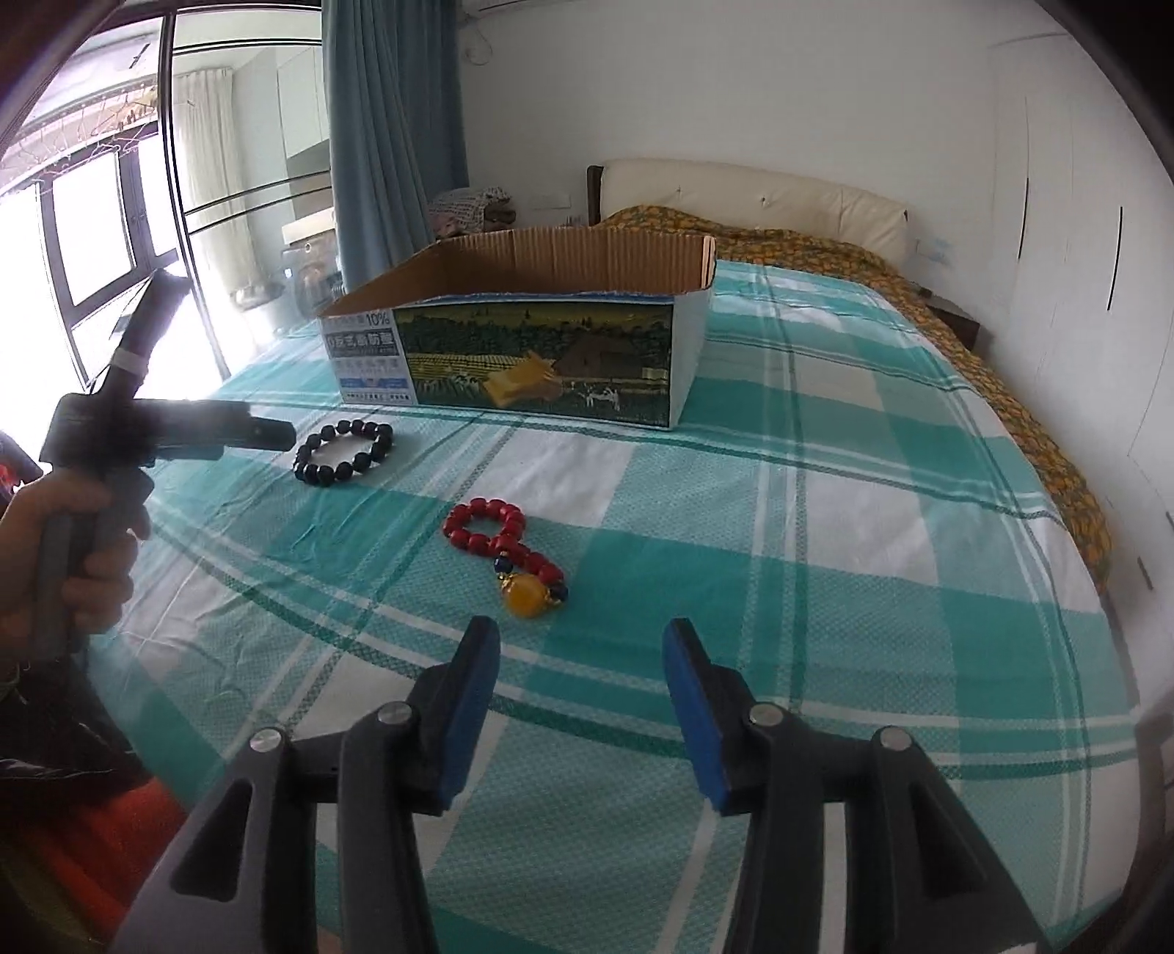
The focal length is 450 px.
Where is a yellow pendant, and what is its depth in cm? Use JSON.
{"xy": [523, 594], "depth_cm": 17.5}
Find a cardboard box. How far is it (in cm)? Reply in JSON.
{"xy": [577, 323], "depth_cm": 24.1}
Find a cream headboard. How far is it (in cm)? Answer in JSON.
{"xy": [743, 197], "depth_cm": 176.1}
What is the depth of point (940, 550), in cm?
18.3
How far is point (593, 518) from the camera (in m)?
0.221
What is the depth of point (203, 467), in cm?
29.1
